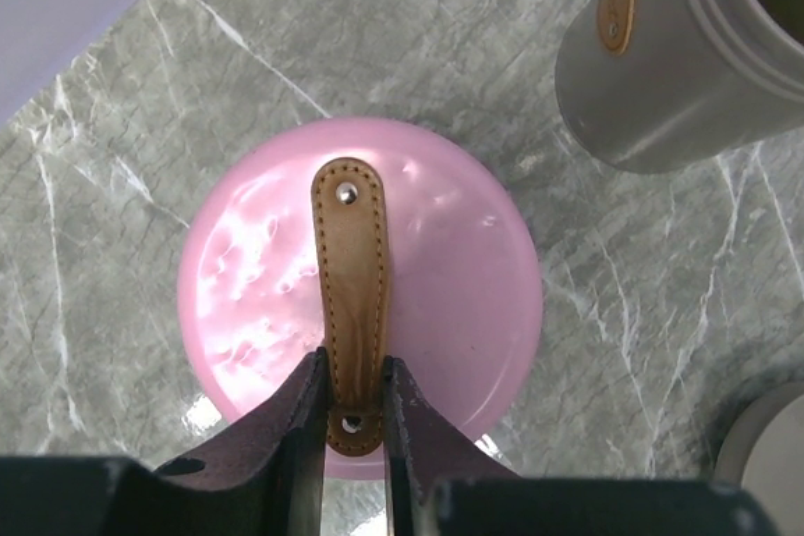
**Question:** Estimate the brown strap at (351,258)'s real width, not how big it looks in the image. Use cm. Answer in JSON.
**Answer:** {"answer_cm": 1.8}

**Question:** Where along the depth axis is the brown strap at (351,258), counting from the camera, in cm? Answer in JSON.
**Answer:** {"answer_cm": 14.6}

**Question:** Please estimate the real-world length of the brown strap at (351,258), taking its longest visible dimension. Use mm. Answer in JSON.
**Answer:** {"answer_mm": 83}

